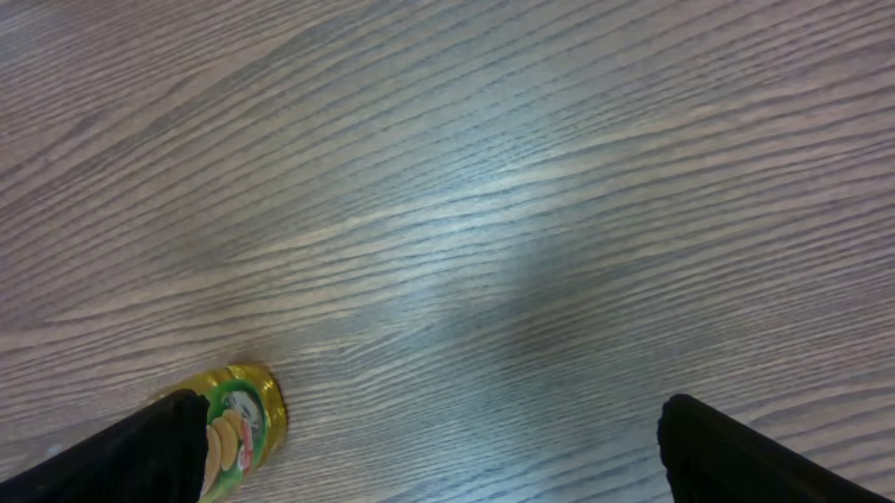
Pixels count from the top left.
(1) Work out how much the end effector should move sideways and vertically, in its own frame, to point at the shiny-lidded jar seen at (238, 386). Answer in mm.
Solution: left: 118 mm, down: 106 mm
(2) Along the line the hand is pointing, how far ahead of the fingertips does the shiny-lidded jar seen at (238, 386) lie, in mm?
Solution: 129 mm
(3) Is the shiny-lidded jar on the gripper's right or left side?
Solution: left
